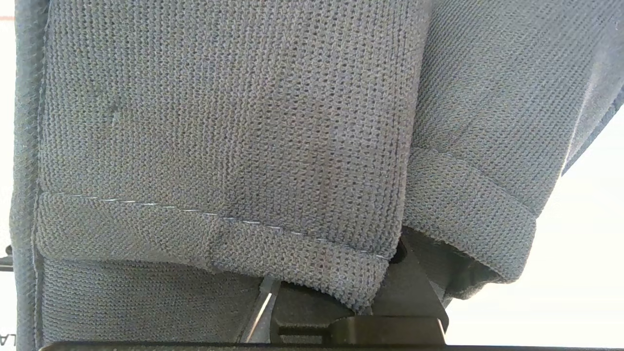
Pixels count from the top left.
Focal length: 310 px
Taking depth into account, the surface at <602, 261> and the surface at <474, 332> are 27.9cm apart.
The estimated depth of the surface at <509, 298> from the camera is 58.2cm.
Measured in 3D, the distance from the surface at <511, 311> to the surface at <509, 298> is 2.7cm.
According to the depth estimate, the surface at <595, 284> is 58.5cm from the camera.
